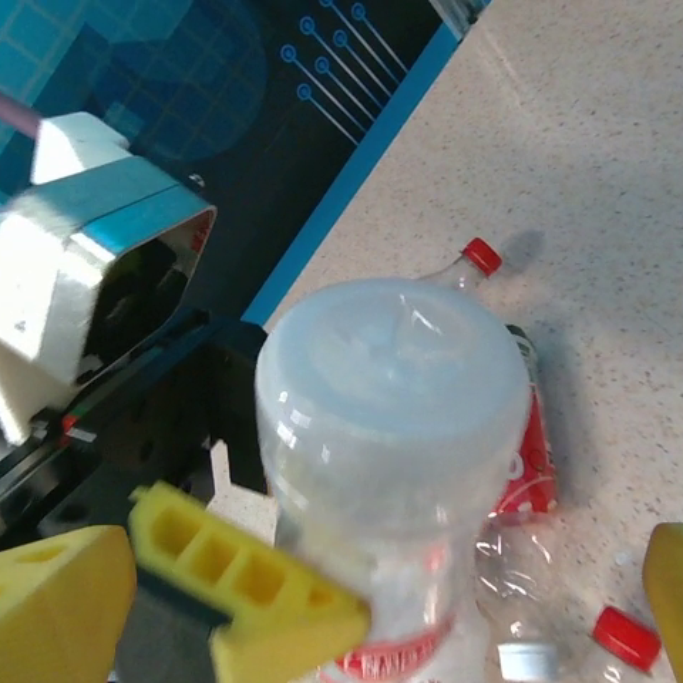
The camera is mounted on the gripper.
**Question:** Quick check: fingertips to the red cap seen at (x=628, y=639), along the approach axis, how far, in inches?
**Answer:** about 4.2 in

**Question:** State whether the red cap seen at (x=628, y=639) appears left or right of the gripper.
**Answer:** right

